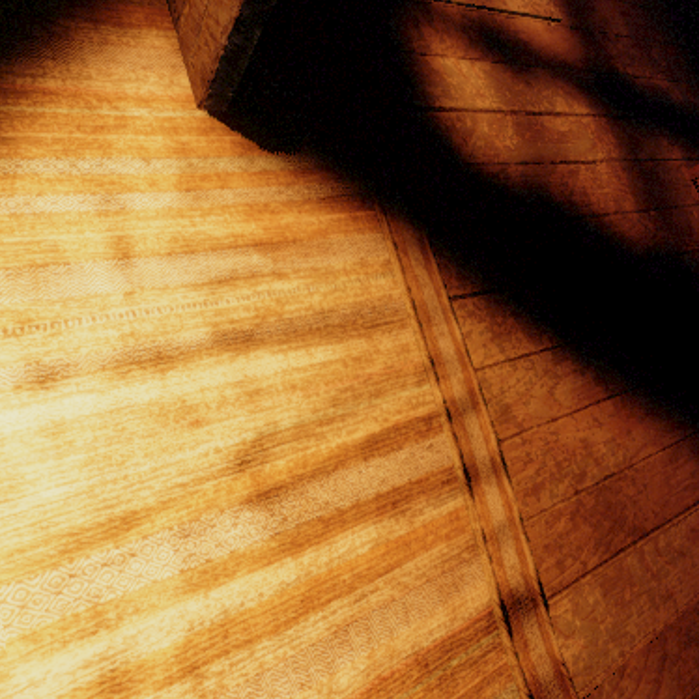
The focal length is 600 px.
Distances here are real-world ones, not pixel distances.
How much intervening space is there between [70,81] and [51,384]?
0.79 meters

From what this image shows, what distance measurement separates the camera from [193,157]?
1.65 metres

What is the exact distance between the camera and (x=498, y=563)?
1759 mm

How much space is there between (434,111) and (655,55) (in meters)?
1.78

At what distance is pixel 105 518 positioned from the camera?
1.36 metres

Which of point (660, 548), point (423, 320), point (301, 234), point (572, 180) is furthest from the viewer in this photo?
point (572, 180)

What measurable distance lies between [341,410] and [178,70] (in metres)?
1.07

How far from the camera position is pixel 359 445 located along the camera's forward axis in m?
1.65

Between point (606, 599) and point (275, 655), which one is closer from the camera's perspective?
point (275, 655)

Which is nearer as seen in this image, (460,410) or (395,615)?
(395,615)

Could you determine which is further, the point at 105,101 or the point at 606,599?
the point at 606,599

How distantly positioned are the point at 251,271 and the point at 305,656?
954 millimetres

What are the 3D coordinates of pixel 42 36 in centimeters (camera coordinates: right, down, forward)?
(-78, -81, 157)

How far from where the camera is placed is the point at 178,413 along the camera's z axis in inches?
58.1

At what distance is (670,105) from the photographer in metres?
2.97

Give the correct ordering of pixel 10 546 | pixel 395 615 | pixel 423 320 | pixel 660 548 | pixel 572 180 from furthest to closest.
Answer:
pixel 572 180, pixel 660 548, pixel 423 320, pixel 395 615, pixel 10 546

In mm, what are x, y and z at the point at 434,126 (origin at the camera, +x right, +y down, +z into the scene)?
(321, -838, 2154)

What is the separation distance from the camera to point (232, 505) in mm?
1475

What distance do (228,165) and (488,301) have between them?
965 mm

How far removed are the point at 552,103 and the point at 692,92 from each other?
1.26 meters

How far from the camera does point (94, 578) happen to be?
132cm

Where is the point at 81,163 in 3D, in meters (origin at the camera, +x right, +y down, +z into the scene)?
(-0.66, -0.47, 1.52)

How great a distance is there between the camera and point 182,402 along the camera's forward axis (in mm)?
1485
